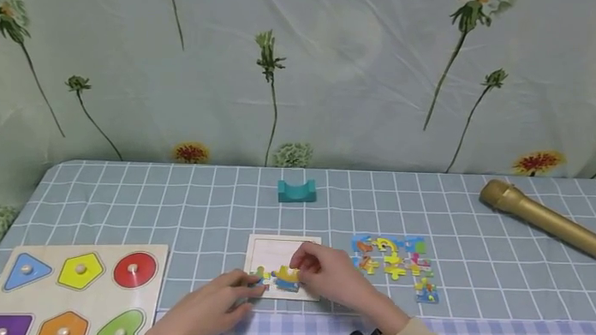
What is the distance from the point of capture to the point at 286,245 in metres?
0.600

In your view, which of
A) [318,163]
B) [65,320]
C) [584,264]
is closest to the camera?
[65,320]

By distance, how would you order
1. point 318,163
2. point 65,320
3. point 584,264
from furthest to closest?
point 318,163, point 584,264, point 65,320

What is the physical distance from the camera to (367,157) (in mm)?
727

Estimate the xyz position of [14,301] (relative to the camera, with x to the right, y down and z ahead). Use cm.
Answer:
(-37.8, 19.8, 51.7)

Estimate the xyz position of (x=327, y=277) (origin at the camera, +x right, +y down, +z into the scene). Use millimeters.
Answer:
(35, 147, 475)

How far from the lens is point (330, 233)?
616 millimetres

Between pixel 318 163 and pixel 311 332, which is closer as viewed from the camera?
pixel 311 332

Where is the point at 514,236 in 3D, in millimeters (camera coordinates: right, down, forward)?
(335, 119, 619)

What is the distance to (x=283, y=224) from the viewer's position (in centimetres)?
62.7

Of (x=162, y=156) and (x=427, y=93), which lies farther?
(x=162, y=156)

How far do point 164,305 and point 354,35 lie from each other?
48.1 cm

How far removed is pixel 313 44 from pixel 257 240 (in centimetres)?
32.4

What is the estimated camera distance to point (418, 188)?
2.274 feet

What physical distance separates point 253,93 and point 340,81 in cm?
13.5

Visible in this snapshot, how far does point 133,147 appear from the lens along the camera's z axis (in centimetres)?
74.1

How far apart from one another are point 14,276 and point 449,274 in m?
0.611

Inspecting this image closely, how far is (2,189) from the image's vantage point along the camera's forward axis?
0.634 metres

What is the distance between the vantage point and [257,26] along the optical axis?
53.7cm

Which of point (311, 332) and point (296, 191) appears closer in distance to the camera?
point (311, 332)

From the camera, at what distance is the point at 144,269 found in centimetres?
55.6

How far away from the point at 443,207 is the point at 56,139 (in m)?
0.680

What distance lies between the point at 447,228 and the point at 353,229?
0.148m
